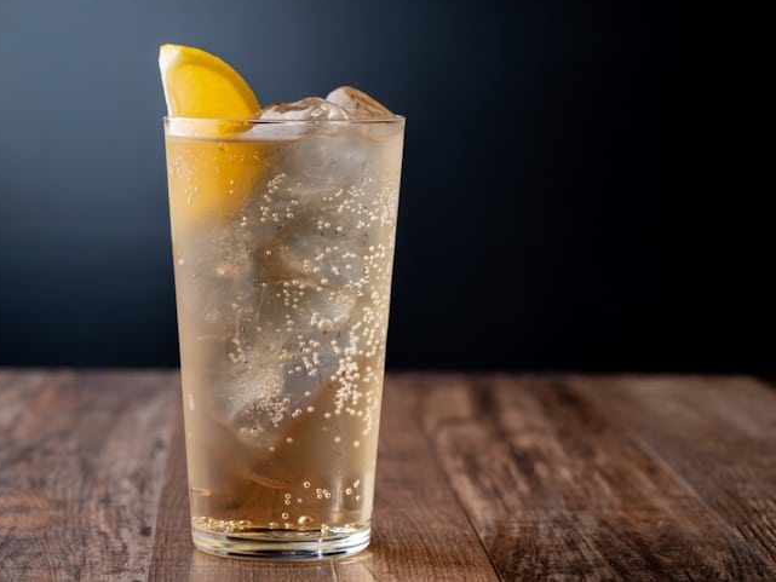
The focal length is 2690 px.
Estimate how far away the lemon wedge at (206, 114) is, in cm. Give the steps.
Opposite edges: (191, 46), (205, 221)
Actual size ~ 5.8 cm
Apparent size = sqrt((205 - 191)**2 + (221 - 46)**2) = 176 px
Depth = focal length * actual size / apparent size = 2690 * 5.8 / 176 = 88.6 cm
